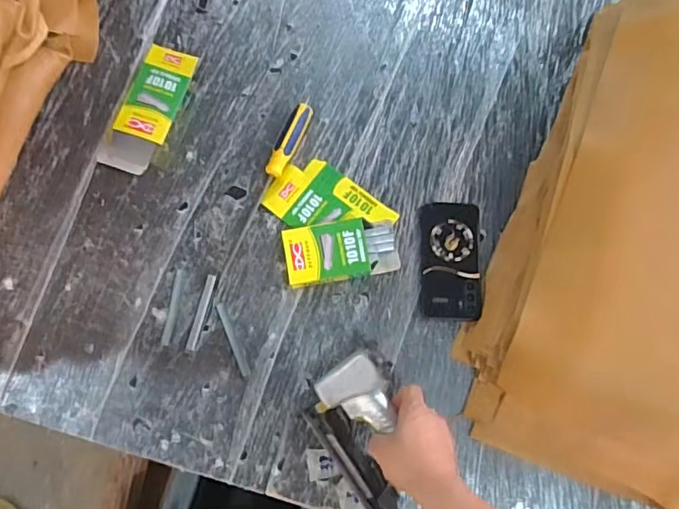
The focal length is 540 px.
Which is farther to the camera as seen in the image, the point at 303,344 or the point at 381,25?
the point at 381,25

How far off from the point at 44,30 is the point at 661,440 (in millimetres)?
948

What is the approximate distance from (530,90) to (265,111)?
0.40 m

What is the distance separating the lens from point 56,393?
688mm

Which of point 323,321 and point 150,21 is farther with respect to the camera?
point 150,21

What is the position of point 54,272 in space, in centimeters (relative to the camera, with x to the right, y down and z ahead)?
(-38.4, 2.5, 72.4)

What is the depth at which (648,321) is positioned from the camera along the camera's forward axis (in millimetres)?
640

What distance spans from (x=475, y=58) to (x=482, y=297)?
14.27 inches

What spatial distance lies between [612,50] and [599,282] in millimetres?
311

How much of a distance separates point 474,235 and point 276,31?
1.387 feet

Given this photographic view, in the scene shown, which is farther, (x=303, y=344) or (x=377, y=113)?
(x=377, y=113)

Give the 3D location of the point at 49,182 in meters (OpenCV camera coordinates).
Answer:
(-0.404, -0.100, 0.747)

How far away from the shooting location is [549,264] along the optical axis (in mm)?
656

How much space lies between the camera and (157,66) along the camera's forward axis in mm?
752

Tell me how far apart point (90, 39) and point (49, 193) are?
241mm

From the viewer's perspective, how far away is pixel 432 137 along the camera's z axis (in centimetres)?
78.1

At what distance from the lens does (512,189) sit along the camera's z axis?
30.22 inches

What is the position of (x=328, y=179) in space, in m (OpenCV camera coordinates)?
(-0.015, -0.105, 0.754)

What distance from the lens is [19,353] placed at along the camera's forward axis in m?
0.70

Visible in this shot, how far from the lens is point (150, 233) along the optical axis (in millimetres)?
738

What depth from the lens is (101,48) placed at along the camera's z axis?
0.79 metres
